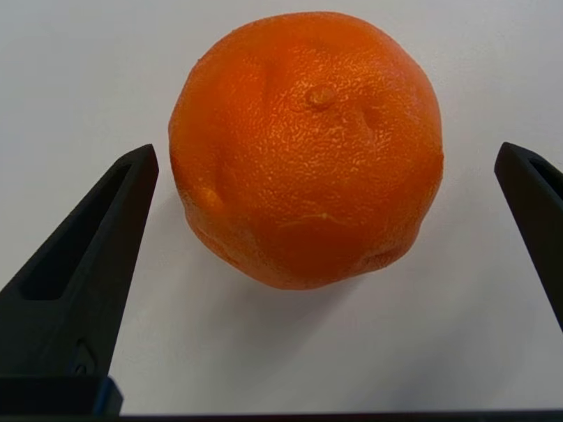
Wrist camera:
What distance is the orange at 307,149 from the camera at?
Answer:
About 9 centimetres.
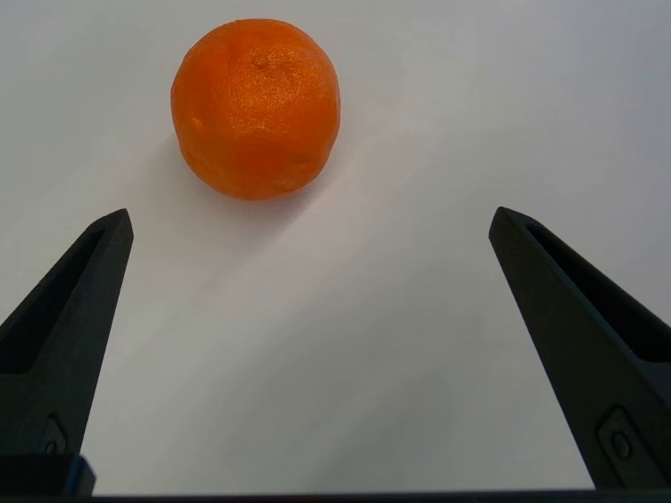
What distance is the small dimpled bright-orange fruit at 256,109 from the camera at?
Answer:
About 18 centimetres.
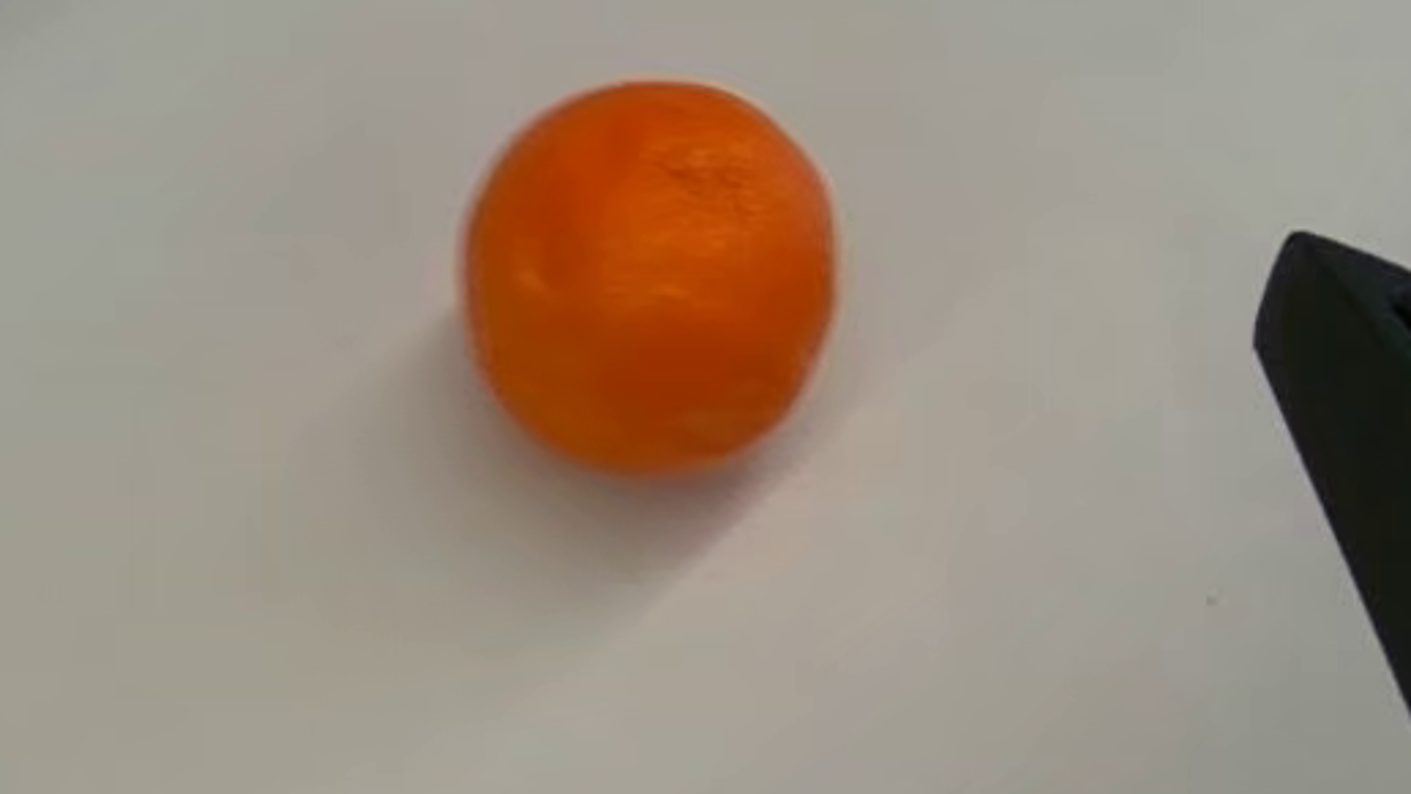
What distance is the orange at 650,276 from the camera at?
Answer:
About 32 centimetres.
